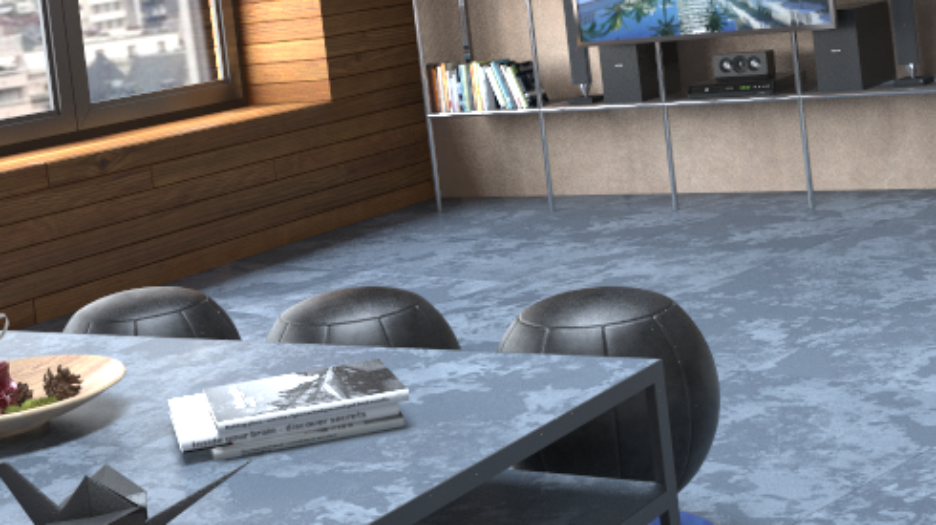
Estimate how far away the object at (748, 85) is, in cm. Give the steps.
Opposite edges: (686, 92), (793, 82)
Real size ≈ 41.3 cm
Size in pixels = √((793 − 686)² + (92 − 82)²) = 107 px
Focal length ≈ 1690 px
Distance from the camera = focal length × real size ÷ size in pixels = 1690 × 41.3 ÷ 107 = 652.3 cm
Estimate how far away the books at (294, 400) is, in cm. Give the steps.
Opposite edges: (212, 416), (403, 383)
Real size ≈ 27.4 cm
Size in pixels = √((403 − 212)² + (416 − 383)²) = 194 px
Distance from the camera = focal length × real size ÷ size in pixels = 1690 × 27.4 ÷ 194 = 238.7 cm
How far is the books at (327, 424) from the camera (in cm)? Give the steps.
Opposite edges: (172, 424), (400, 415)
Real size ≈ 32.7 cm
Size in pixels = √((400 − 172)² + (424 − 415)²) = 228 px
Distance from the camera = focal length × real size ÷ size in pixels = 1690 × 32.7 ÷ 228 = 242.4 cm
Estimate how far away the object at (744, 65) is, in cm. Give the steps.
Opposite edges: (714, 69), (775, 65)
Real size ≈ 23.6 cm
Size in pixels = √((775 − 714)² + (69 − 65)²) = 61 px
Distance from the camera = focal length × real size ÷ size in pixels = 1690 × 23.6 ÷ 61 = 653.8 cm
